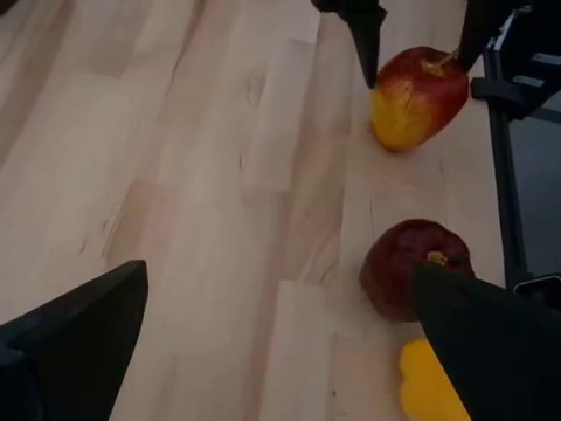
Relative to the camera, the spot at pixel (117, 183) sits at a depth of 31.5 centimeters.
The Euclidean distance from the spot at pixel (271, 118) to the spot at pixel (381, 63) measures 15.1 centimeters.
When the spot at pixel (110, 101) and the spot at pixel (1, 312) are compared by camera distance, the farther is the spot at pixel (110, 101).
